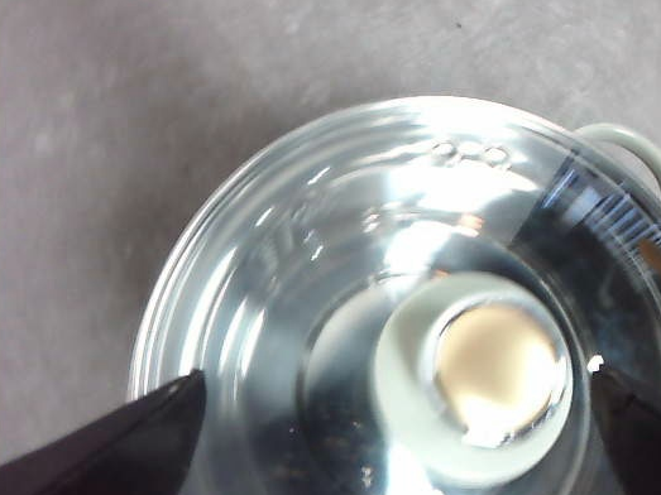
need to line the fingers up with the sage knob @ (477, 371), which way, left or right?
right
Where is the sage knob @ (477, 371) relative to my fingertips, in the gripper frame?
right by 24 mm, down by 20 mm, forward by 40 mm
